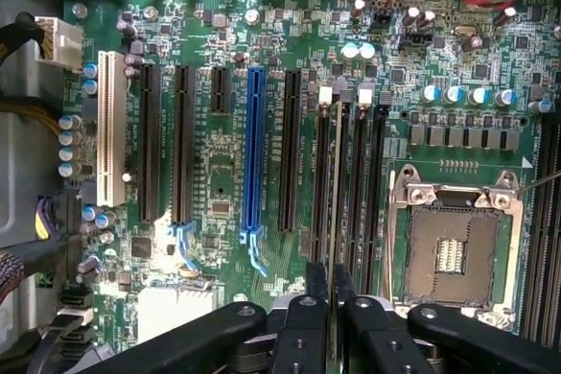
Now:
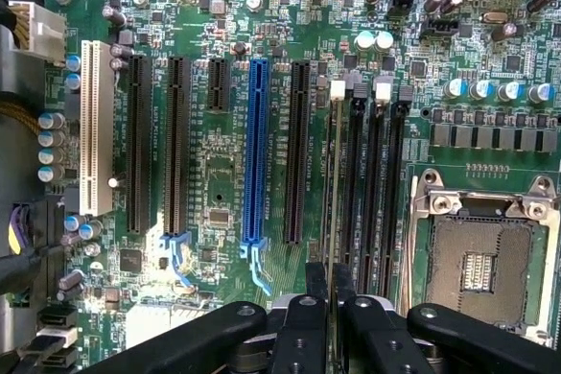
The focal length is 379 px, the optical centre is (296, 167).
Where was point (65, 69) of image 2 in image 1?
[82, 76]
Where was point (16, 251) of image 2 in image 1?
[44, 237]
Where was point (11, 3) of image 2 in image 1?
[36, 18]
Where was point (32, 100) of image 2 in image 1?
[53, 104]
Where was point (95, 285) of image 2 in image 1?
[109, 269]
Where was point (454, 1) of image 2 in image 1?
[427, 17]
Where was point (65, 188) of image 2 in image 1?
[83, 182]
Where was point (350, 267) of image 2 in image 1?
[337, 252]
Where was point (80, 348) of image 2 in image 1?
[95, 327]
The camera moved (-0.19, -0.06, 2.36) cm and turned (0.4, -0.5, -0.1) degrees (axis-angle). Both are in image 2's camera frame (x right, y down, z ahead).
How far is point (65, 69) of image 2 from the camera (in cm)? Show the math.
Same point in image 1: (82, 76)
Lens distortion: small
Corrected for the turn = (82, 76) rotated by (-0.4, 0.5, 0.1) degrees = (87, 79)
Disparity in x = 87 − 65 = 22 px
Pixels from centre = 87 − 296 = -209 px
Depth = (focal length × move right − pixels from centre × move ahead) / disparity = (379 × (-0.19) − (-209) × 2.36) / 22 = (-72.01 − (-493.24)) / 22 = 421.23 / 22 = 19.1 cm
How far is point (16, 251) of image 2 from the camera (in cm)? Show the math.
Same point in image 1: (44, 237)
Lens distortion: small
Corrected for the turn = (44, 237) rotated by (-0.4, 0.5, 0.1) degrees = (48, 239)
Disparity in x = 48 − 16 = 32 px
Pixels from centre = 48 − 296 = -248 px
Depth = (focal length × move right − pixels from centre × move ahead) / disparity = (379 × (-0.19) − (-248) × 2.36) / 32 = (-72.01 − (-585.28)) / 32 = 513.27 / 32 = 16.0 cm
